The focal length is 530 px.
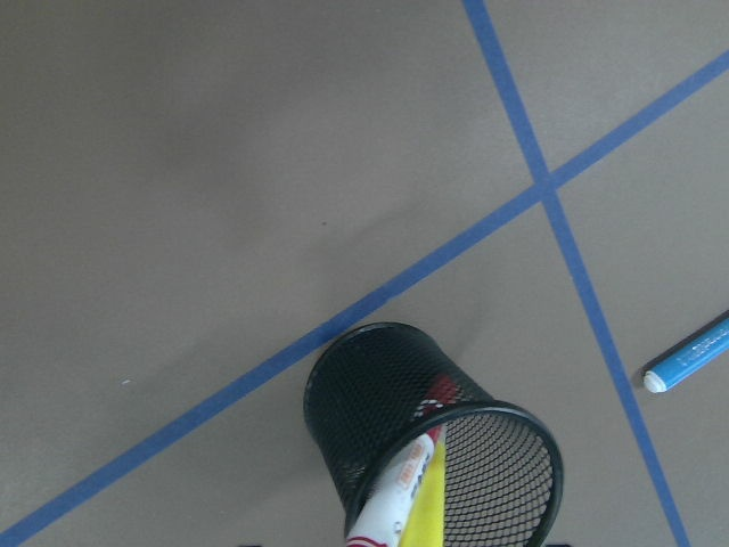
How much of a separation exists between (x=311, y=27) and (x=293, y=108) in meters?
0.035

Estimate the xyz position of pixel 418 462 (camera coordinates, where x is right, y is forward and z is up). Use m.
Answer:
(0.020, 0.197, -0.070)

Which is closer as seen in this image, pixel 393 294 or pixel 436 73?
pixel 436 73

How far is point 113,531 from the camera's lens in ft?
0.850

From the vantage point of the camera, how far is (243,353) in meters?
0.256

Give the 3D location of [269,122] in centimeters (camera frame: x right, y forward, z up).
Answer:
(-4.2, 23.3, 6.7)

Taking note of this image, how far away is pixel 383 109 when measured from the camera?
9.70 inches

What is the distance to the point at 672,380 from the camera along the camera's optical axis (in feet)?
1.097

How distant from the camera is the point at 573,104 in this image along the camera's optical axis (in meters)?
0.276

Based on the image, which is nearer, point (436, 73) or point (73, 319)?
point (73, 319)

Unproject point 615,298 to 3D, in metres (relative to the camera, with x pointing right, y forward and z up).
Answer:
(0.152, 0.320, -0.013)

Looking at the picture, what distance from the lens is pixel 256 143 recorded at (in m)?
0.233

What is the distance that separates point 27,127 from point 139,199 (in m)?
0.048

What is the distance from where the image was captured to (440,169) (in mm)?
263

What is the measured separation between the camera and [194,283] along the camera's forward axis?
0.789ft

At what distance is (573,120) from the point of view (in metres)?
0.279

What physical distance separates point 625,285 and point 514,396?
3.75 inches

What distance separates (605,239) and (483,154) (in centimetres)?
9.6

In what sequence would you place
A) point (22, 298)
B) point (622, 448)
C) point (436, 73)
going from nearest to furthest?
1. point (22, 298)
2. point (436, 73)
3. point (622, 448)

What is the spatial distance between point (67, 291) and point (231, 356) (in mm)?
76

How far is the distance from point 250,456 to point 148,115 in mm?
170

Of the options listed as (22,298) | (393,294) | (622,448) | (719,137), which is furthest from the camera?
(622,448)
